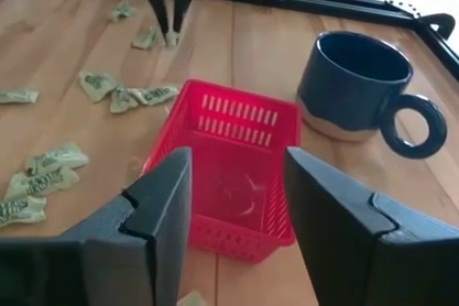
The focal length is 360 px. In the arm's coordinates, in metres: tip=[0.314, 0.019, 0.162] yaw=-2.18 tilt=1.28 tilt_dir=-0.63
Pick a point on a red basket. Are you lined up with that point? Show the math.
Red basket: pixel (237, 126)
Going straight down, the gripper lands: below the image
Offset right in the image ≈ 0.028 m
Offset up in the image ≈ 0.199 m
Image right, in the arm's axes = (cos(yaw), sin(yaw)) = (cos(-2.18), sin(-2.18)) = (-0.572, -0.820)
Image up, in the arm's axes = (-sin(yaw), cos(yaw)) = (0.820, -0.572)
Move = offset right × image right + offset up × image up = 0.028 × (-0.572, -0.820) + 0.199 × (0.820, -0.572) = (0.147, -0.137) m
Goal = tip + move = (0.314, 0.019) + (0.147, -0.137) = (0.461, -0.118) m
Distance to move = √(0.147² + (-0.137)²) = 0.201 m
Lined up (within 0.02 m)? 0.201 ≥ 0.02, so no
